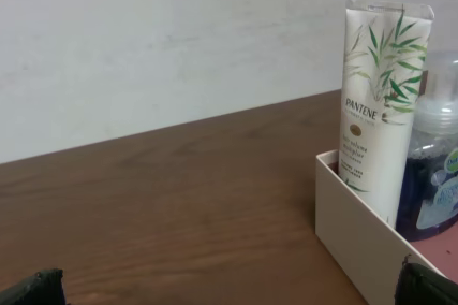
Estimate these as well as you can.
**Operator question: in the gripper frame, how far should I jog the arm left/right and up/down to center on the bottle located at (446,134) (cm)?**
17.6 centimeters to the right, 2.9 centimeters down

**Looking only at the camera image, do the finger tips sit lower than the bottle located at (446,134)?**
yes

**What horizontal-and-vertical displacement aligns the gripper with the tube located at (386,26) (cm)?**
10.3 centimeters to the right, 5.2 centimeters up

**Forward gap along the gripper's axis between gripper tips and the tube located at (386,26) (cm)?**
16.2 centimeters

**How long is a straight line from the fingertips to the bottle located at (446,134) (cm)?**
25.6 centimeters

